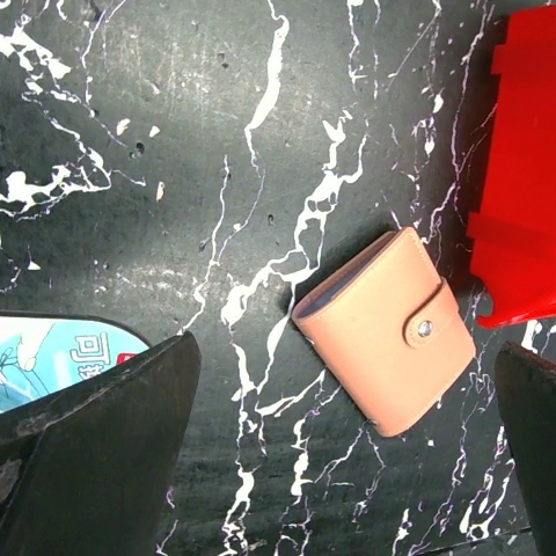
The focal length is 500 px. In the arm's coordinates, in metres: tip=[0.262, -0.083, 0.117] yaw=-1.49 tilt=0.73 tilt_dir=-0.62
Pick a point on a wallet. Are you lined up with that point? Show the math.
Wallet: at (378, 319)
Spot straight below the gripper: (233, 256)
Error right in the picture ~ 0.066 m
Error up in the picture ~ -0.038 m
Picture right, in the arm's axes = (cos(yaw), sin(yaw)) = (cos(-1.49), sin(-1.49)) = (0.081, -0.997)
Picture up, in the arm's axes = (-sin(yaw), cos(yaw)) = (0.997, 0.081)
Move = error right * picture right + error up * picture up = 0.066 * (0.081, -0.997) + (-0.038) * (0.997, 0.081) = (-0.033, -0.069) m
Goal = tip + move = (0.262, -0.083) + (-0.033, -0.069) = (0.229, -0.152) m
Length of the move = sqrt((-0.033)**2 + (-0.069)**2) = 0.076 m
Lined up (within 0.02 m)? 0.076 >= 0.02, so no
